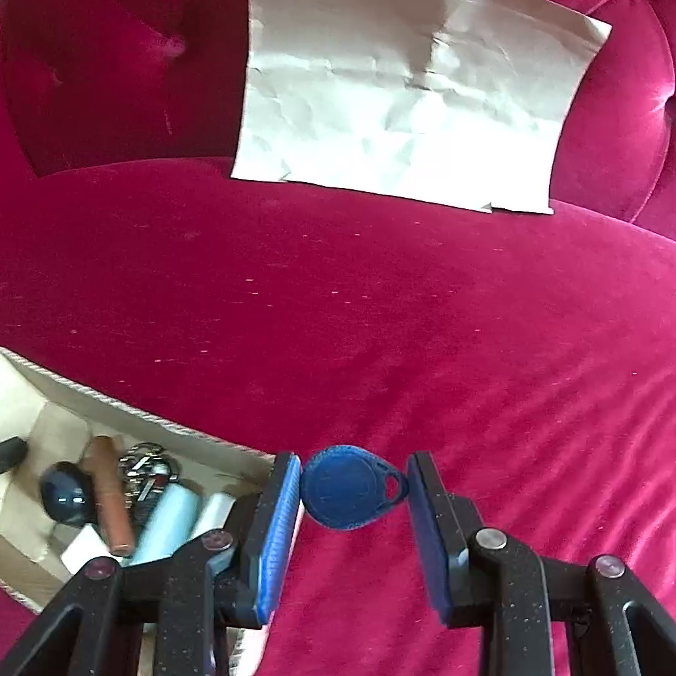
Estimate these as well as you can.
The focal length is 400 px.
Input: Sliding the camera sideways to centre the box at (28, 403), which way should it move, left or right?
Output: left
Input: If the red seat cushion at (559, 364) slid sideways at a constant speed, which way, right or left, would get it out of the photo later?
Output: left
